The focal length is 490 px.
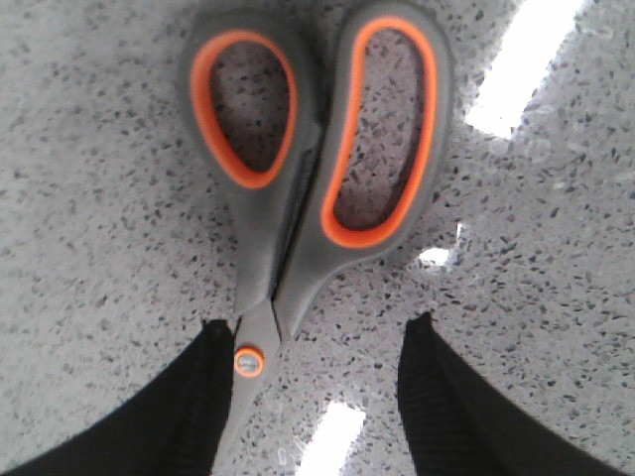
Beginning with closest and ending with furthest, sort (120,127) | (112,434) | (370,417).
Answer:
(112,434)
(120,127)
(370,417)

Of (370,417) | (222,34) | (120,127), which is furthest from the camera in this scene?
(370,417)

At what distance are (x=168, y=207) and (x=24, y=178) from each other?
0.050 metres

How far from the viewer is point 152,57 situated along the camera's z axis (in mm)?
146

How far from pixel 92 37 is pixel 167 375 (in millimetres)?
109

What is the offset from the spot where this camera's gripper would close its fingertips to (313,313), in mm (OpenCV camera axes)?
(-1, 0, 51)

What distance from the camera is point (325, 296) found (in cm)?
16.4

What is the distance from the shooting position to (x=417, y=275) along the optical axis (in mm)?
156

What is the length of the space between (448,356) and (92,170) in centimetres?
12.6

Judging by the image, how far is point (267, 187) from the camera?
0.146 metres

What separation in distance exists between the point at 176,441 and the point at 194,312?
0.340 feet

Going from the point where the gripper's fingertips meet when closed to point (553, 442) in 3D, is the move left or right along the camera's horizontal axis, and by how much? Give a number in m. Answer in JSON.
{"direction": "right", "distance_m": 0.034}

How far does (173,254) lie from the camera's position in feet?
0.546

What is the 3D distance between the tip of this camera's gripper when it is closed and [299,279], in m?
0.042

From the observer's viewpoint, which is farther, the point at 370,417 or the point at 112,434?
the point at 370,417

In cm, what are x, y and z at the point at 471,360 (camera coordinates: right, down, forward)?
(5.1, 4.7, 16.3)

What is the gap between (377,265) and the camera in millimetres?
158

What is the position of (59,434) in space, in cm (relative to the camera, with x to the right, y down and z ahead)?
(-10.5, 8.8, 20.0)

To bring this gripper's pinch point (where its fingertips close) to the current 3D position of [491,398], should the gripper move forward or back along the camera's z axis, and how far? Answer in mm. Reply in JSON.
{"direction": "back", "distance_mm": 34}

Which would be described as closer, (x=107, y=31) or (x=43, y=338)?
(x=107, y=31)

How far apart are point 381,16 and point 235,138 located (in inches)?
2.19

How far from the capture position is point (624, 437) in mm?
164

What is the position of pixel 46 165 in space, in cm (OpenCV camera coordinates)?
(-8.9, -1.8, 16.2)

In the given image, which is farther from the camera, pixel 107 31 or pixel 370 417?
pixel 370 417

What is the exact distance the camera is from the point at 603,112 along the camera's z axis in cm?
13.3

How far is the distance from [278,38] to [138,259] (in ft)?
0.290

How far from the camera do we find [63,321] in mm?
182
